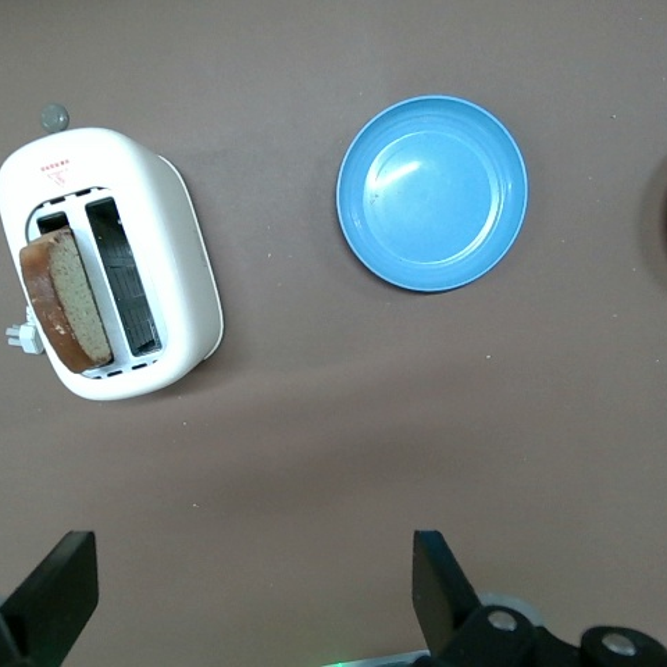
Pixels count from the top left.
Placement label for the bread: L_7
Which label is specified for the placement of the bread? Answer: The label is L_7.
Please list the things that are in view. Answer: A toaster, a slice of bread, a plate and the dark jaws of a gripper are in view.
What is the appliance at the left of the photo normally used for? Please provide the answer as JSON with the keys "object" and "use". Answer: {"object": "toaster", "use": "toasting slices of bread"}
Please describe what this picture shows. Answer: The picture shows, from above, a white toaster with a slice of bread in one slot and a round blue plate on a plain brownish-grey surface, with the jaws of a gripper at the lower edge.
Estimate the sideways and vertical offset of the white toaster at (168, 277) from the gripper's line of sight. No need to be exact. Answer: 4 in left; 3 in up
